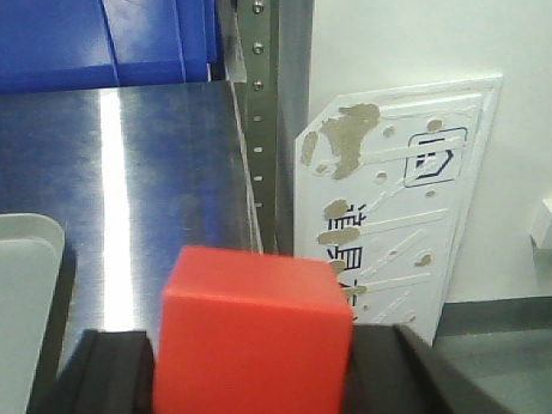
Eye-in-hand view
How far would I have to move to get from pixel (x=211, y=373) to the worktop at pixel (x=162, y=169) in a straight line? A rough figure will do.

approximately 15 inches

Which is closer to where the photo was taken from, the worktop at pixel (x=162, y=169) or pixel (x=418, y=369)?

pixel (x=418, y=369)

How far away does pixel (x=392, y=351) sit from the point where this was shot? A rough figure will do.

approximately 4 inches

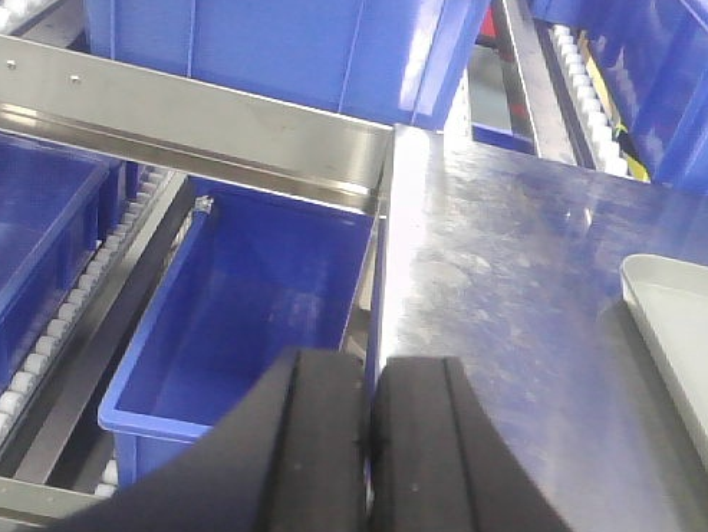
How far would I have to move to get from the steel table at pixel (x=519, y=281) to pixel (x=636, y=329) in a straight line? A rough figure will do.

approximately 3 inches

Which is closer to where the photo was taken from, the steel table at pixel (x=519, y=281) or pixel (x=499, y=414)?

pixel (x=499, y=414)

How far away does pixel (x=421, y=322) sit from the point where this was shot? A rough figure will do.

approximately 14 inches

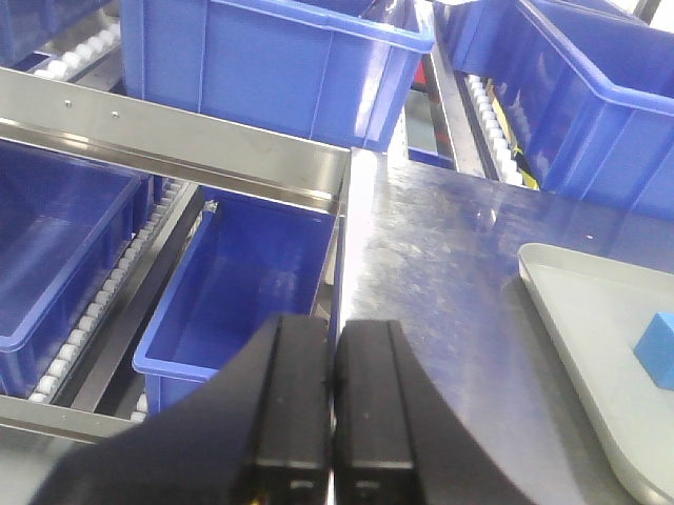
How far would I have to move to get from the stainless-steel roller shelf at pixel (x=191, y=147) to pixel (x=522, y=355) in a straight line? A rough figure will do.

approximately 17 inches

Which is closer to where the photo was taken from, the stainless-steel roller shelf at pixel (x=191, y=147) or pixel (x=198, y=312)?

the stainless-steel roller shelf at pixel (x=191, y=147)

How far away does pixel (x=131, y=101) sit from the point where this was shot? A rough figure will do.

approximately 23 inches

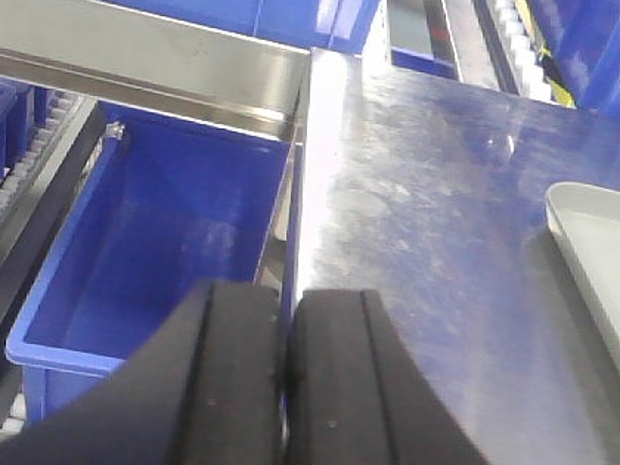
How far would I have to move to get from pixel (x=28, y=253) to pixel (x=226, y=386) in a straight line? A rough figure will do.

approximately 40 inches

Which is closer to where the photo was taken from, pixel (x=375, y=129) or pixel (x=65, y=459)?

pixel (x=65, y=459)

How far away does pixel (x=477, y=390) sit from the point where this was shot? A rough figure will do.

approximately 12 inches

